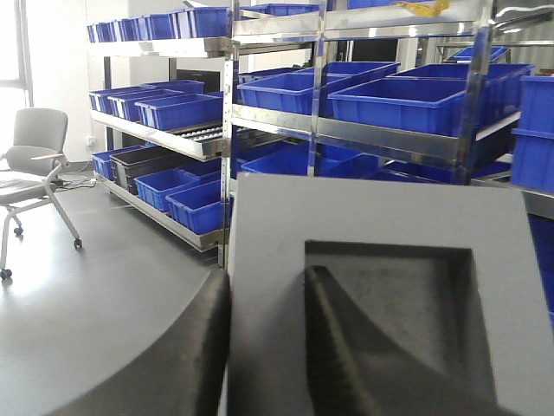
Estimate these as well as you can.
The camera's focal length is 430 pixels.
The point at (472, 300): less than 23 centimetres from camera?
Yes.
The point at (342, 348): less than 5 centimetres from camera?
No.
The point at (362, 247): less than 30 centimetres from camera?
Yes.
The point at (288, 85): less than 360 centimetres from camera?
Yes.
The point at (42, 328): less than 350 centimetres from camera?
Yes.
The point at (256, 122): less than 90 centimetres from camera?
No.
